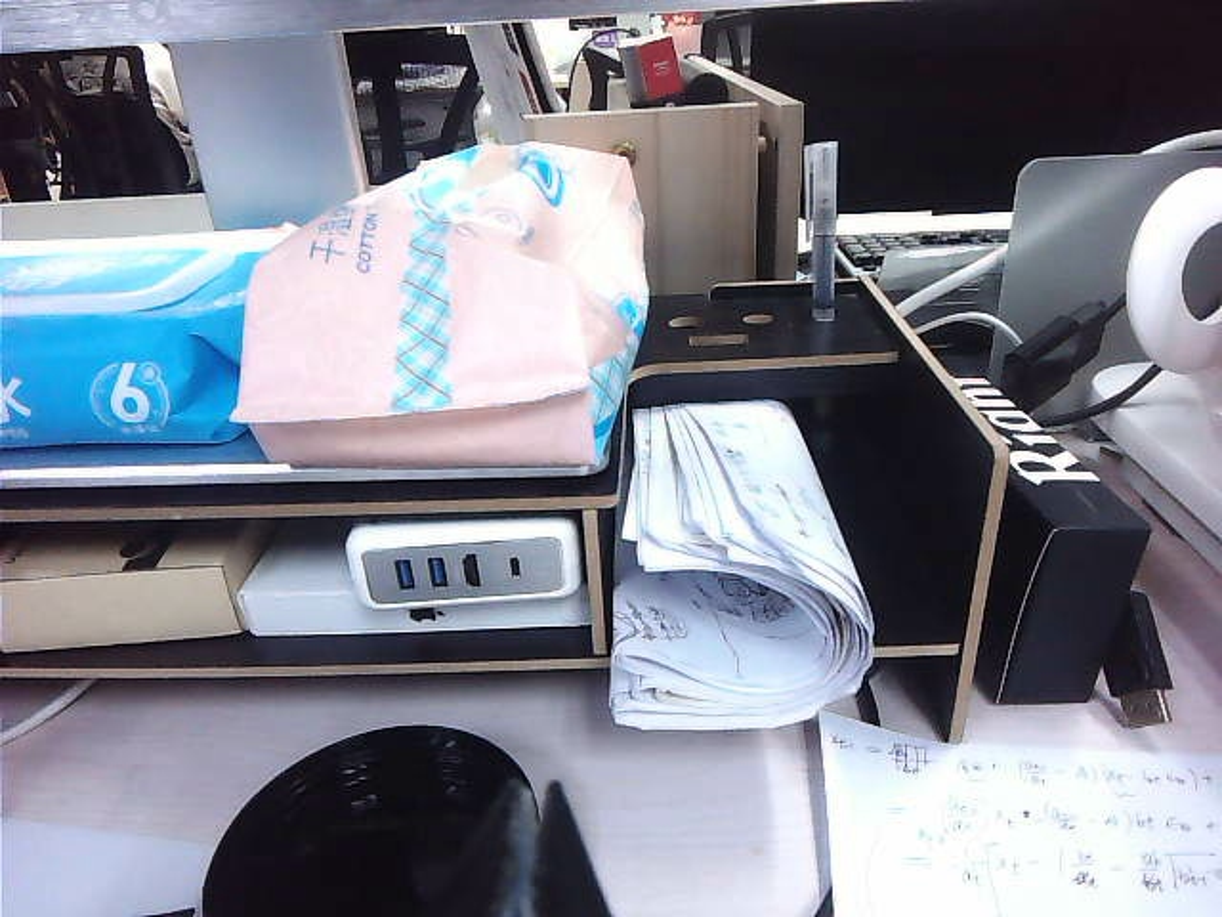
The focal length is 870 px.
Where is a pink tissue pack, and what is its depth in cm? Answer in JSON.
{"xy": [449, 316], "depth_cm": 26.4}
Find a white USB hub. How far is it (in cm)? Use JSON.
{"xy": [463, 566], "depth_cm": 29.8}
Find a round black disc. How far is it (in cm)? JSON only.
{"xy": [365, 824], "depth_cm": 30.0}
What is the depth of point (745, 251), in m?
0.467
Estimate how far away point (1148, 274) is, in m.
0.387
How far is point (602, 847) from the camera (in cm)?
29.3
